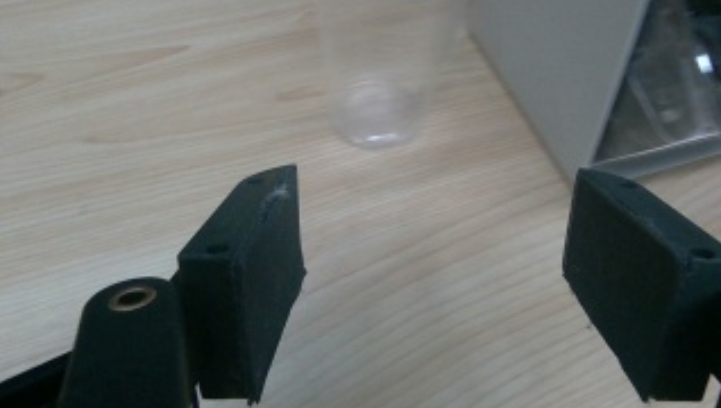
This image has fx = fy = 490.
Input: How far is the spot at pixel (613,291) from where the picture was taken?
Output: It's 3.4 inches away.
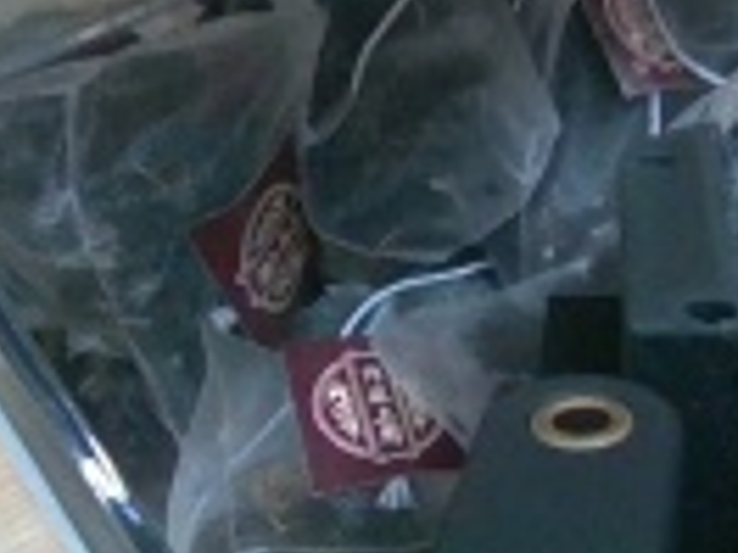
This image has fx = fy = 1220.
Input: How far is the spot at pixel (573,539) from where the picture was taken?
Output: It's 2.5 inches away.
